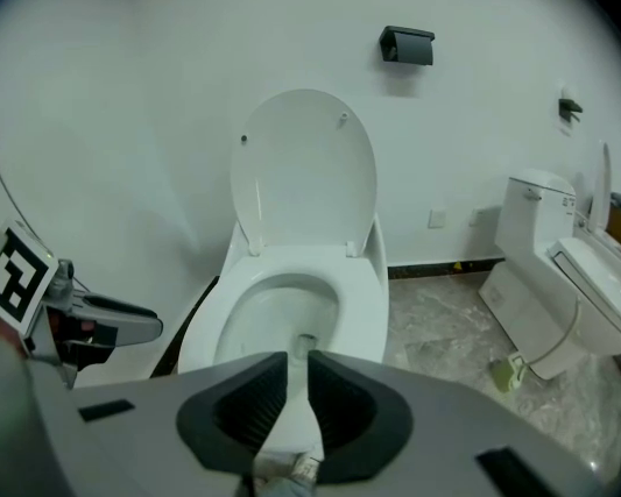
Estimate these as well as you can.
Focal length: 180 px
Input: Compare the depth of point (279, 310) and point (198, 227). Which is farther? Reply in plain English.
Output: Of point (279, 310) and point (198, 227), the more remote from the camera is point (198, 227).
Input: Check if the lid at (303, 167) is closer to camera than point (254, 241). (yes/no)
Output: yes
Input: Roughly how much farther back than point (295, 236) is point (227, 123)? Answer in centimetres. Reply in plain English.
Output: The distance from the camera to point (227, 123) minus the distance to point (295, 236) comes out to 14.0 centimetres.
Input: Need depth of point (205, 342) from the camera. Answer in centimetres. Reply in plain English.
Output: Relative to the camera, point (205, 342) sits at a depth of 26.4 centimetres.
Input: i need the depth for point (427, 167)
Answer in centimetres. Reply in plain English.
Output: Measured from the camera, point (427, 167) is 65.4 centimetres away.
